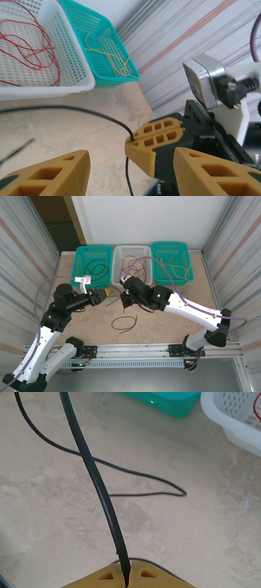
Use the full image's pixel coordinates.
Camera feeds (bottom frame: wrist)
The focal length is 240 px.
distance from camera to point (117, 451)	41 cm
camera proximity point (46, 420) vs point (205, 477)	point (205, 477)
point (106, 410) distance to camera	45 cm
camera depth of point (88, 550)	37 cm
point (228, 487) range from camera	35 cm
dist point (117, 451) to point (203, 522)	18 cm
